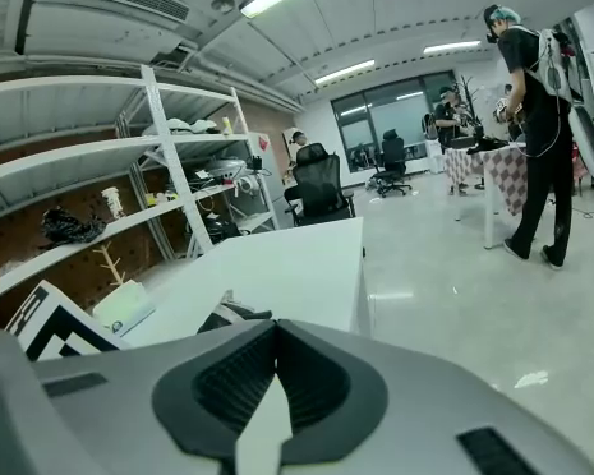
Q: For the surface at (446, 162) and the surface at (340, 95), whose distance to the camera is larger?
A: the surface at (340, 95)
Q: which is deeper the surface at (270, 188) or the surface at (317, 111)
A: the surface at (317, 111)
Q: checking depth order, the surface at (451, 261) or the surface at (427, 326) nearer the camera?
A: the surface at (427, 326)
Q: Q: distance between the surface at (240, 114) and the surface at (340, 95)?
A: 4.13m
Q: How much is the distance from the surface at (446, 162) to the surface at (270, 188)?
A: 1.98m
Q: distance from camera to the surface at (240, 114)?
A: 1.71m
